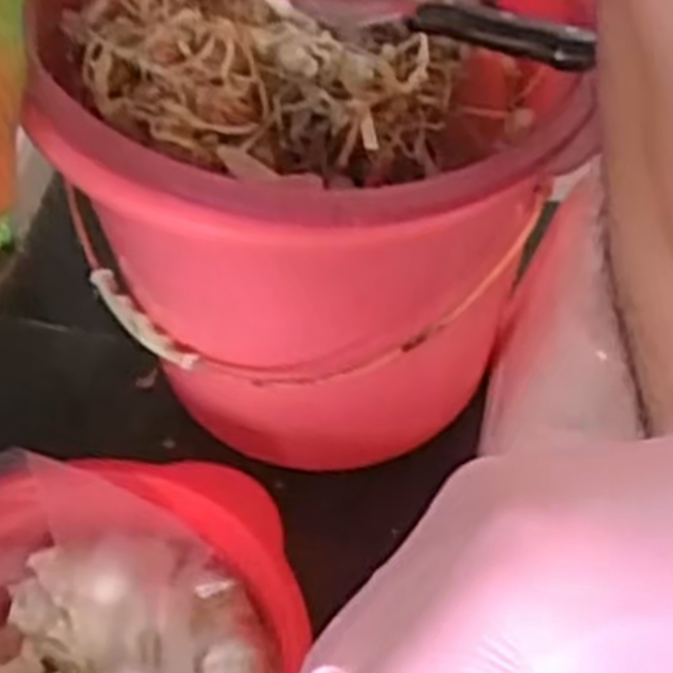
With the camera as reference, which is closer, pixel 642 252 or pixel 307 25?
pixel 642 252

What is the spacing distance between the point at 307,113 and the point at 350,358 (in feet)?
0.515

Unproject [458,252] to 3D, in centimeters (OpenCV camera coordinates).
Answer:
(6.7, -4.5, 62.8)

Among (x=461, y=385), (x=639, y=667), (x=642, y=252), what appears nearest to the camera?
(x=639, y=667)

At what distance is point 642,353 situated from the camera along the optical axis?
483 millimetres

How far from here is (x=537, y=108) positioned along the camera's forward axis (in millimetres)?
707

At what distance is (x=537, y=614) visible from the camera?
192 millimetres

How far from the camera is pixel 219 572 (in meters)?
0.726

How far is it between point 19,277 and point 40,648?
1.108 ft

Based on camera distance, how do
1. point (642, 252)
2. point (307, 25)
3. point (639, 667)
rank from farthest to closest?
point (307, 25), point (642, 252), point (639, 667)

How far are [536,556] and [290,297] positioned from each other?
1.461 ft

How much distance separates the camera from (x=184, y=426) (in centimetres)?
87.2

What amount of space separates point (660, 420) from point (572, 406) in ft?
0.733

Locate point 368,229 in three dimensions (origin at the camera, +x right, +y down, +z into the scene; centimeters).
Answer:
(1.6, -5.1, 55.7)

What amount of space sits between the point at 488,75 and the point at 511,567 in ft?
1.754

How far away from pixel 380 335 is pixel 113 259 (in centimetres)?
18.5

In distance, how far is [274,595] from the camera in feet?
2.273

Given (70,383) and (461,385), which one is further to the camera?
(70,383)

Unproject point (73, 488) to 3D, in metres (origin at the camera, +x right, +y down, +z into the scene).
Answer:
(-0.154, 0.090, 0.687)

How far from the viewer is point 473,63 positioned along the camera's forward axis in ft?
2.236

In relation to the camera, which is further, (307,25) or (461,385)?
(461,385)

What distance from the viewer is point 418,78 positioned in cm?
61.0

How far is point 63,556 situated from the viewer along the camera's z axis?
0.729m
